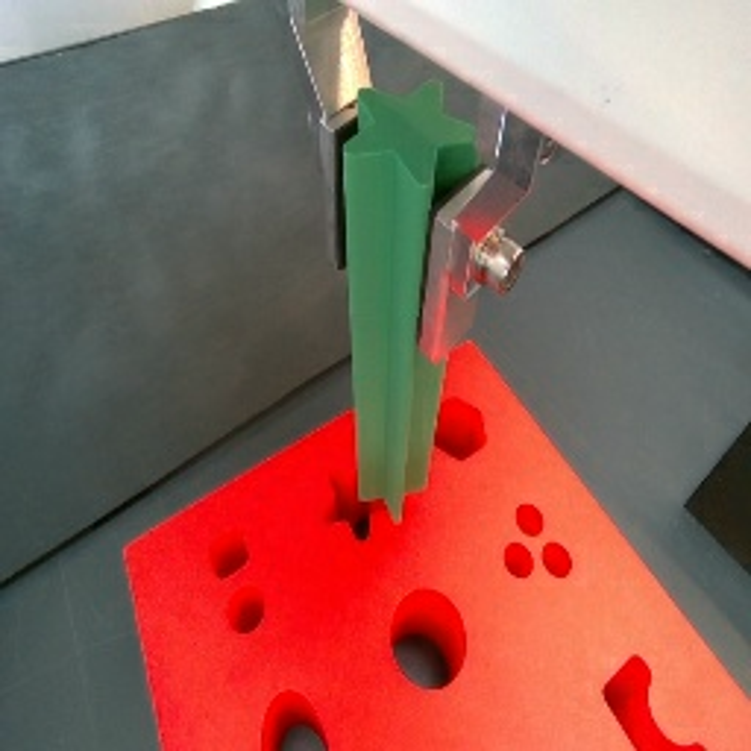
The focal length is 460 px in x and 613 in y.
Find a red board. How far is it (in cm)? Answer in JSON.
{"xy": [262, 608], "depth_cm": 23.2}
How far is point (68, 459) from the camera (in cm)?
28.4
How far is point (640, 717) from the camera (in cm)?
20.9
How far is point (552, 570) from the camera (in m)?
0.246
